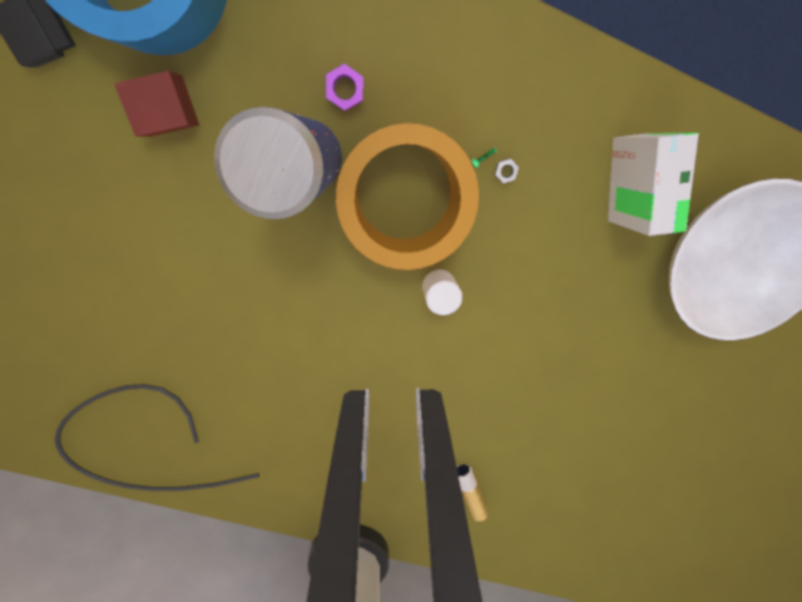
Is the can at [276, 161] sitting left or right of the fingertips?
left
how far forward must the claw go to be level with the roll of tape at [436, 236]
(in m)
0.211 m
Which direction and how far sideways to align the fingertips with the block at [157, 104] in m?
0.161 m to the left
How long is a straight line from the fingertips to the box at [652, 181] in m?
0.272 m
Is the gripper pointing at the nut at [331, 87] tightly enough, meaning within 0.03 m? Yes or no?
no
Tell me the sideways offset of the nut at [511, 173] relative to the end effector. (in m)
0.097 m to the right
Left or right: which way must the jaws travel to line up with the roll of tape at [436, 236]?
right
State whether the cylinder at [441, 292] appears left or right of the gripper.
right
